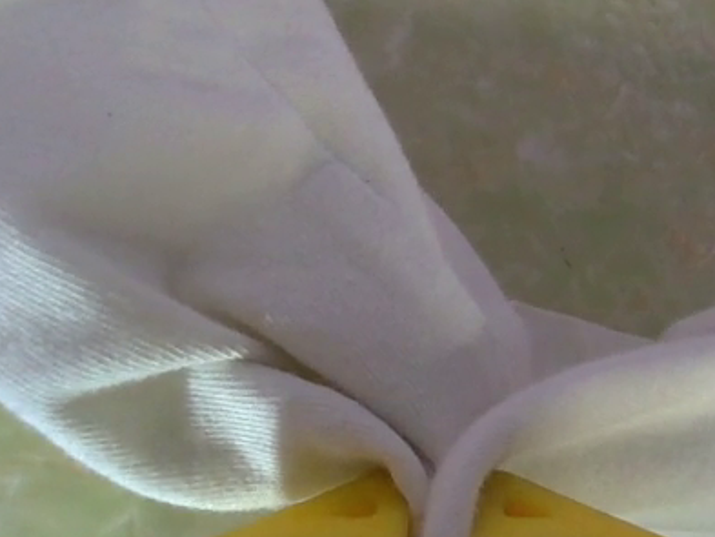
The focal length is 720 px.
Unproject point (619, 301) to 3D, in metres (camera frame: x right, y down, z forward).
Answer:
(0.149, 0.019, 0.395)

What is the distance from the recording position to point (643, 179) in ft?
1.374

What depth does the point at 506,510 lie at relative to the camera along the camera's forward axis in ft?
0.260

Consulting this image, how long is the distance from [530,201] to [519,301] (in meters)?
0.060

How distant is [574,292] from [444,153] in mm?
105

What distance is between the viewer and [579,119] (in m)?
0.418

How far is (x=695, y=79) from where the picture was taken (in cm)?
44.8

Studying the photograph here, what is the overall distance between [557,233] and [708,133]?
140mm

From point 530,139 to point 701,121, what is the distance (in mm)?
129

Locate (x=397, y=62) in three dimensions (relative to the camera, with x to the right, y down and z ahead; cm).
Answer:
(2.3, -11.6, 39.7)

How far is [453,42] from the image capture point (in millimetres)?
409

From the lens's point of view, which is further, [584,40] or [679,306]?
[584,40]

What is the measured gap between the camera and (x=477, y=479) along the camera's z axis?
8.0cm

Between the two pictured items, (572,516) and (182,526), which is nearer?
(572,516)

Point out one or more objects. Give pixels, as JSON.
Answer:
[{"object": "cloth", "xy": [213, 222]}]

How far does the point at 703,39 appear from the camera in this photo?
45.8 centimetres

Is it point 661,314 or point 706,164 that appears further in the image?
point 706,164

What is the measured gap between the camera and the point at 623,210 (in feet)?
1.347
